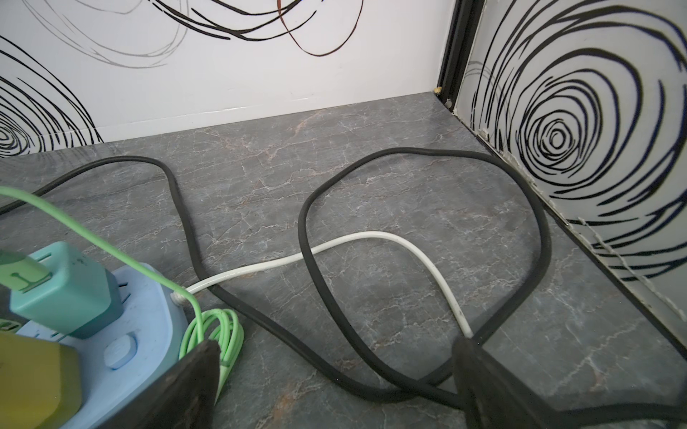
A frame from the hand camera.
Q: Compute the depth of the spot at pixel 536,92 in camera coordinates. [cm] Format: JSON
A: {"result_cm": 28.8}
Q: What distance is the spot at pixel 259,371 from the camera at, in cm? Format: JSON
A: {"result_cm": 16.5}
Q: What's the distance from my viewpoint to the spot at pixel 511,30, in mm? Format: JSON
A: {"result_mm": 310}
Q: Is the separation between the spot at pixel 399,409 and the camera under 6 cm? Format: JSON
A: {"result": false}
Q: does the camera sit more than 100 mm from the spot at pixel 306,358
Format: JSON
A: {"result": true}
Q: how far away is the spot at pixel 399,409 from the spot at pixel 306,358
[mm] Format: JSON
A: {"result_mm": 64}
